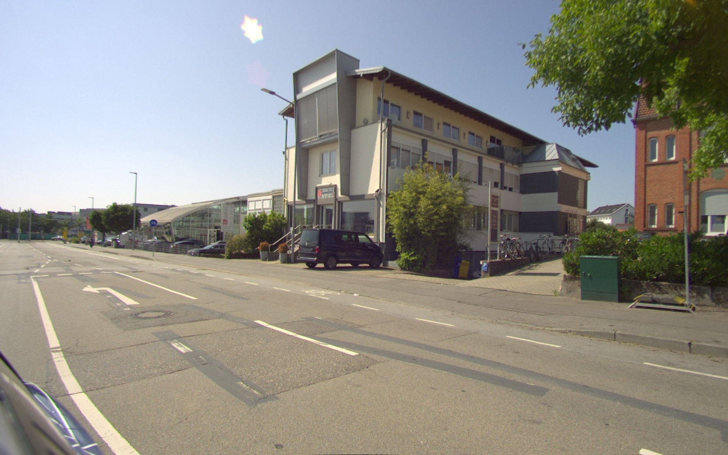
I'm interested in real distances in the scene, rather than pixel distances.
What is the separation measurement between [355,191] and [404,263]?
591 centimetres

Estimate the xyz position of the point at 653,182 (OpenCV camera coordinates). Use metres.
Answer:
(19.45, -2.80, 24.94)

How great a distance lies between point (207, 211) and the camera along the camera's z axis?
6701 centimetres

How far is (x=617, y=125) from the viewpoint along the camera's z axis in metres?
8.70

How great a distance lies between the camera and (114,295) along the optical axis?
11.0 m

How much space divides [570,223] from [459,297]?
26.3 m

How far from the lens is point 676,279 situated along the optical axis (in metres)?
8.34

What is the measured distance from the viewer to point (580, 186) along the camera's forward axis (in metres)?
35.0

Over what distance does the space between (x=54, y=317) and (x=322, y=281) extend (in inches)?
380

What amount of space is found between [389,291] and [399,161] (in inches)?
471

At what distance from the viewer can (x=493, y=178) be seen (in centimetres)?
3063

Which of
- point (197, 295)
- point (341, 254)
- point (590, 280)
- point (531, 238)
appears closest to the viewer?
point (590, 280)

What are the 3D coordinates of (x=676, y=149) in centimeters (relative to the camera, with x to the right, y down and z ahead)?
(2026, -474, 2412)

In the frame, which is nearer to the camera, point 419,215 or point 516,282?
point 516,282

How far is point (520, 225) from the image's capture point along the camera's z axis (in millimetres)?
33162

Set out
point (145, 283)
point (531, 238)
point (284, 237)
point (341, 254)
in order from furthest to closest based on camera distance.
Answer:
1. point (531, 238)
2. point (284, 237)
3. point (341, 254)
4. point (145, 283)

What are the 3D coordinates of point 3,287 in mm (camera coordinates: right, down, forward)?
(-12742, 2141, 13593)

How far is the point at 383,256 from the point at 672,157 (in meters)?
19.9

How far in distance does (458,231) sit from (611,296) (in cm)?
1102

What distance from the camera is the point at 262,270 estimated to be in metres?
21.3

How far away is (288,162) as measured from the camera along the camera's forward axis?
29.7m

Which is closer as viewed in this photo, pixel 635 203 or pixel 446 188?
pixel 446 188

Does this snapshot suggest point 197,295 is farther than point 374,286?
No
